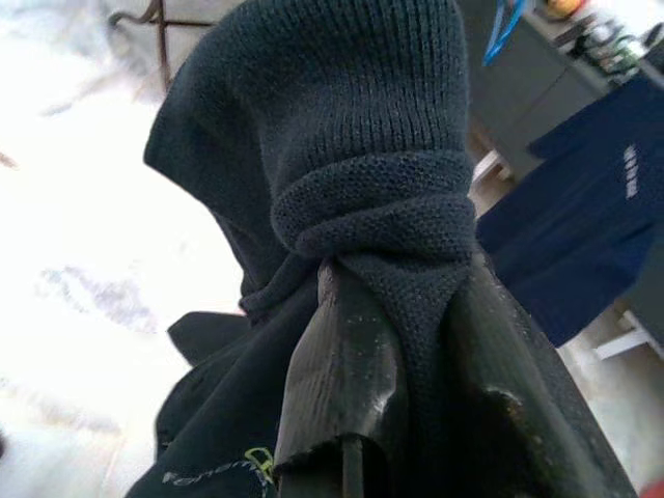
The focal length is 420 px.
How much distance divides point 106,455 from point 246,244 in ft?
2.476

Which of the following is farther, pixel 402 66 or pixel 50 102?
pixel 50 102

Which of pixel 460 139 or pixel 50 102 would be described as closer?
pixel 460 139

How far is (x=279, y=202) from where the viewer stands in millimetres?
77

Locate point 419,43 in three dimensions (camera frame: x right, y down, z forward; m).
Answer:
(0.015, -0.034, 0.071)

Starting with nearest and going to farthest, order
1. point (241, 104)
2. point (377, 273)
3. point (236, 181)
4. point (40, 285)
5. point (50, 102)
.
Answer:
point (377, 273)
point (241, 104)
point (236, 181)
point (40, 285)
point (50, 102)

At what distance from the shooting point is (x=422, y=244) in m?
0.066

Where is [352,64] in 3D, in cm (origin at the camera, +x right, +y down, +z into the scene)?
(0.3, -3.2, 7.5)

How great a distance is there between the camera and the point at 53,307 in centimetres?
79.9

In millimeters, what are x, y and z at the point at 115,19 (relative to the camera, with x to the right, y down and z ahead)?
(-665, -684, 1271)

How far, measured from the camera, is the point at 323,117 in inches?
2.99

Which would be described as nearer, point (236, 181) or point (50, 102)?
point (236, 181)

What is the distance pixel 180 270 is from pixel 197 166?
0.857 m

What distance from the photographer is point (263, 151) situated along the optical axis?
3.74 inches

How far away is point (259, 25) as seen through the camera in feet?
0.258

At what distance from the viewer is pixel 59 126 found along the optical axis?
3.264 feet

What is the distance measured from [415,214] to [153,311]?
0.893 metres

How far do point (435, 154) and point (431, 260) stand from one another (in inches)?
0.70

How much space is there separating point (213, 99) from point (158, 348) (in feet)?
2.714

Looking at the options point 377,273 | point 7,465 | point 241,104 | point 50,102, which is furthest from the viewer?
point 50,102

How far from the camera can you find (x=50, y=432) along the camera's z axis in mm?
699

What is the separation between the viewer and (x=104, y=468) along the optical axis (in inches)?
27.48

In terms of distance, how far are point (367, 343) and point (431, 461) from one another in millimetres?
20
